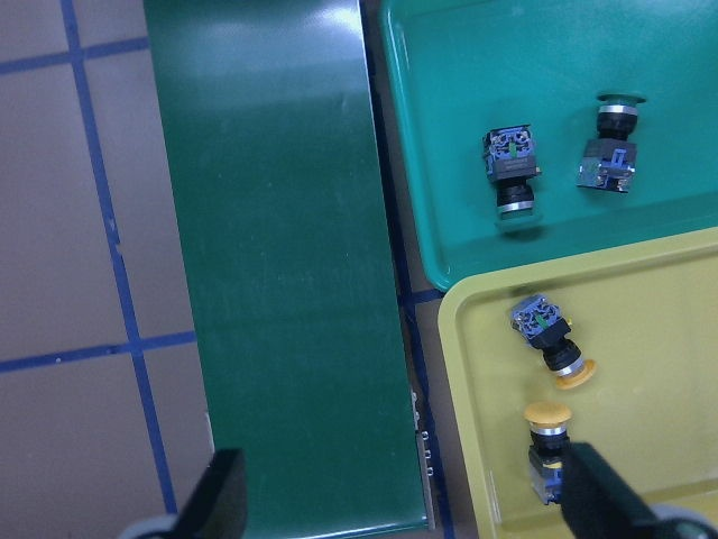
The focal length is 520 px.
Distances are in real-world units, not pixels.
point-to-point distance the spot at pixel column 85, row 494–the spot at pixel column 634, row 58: 60.9 centimetres
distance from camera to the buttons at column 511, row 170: 41.4 centimetres
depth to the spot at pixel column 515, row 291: 45.1 centimetres
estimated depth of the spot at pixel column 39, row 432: 45.4 centimetres
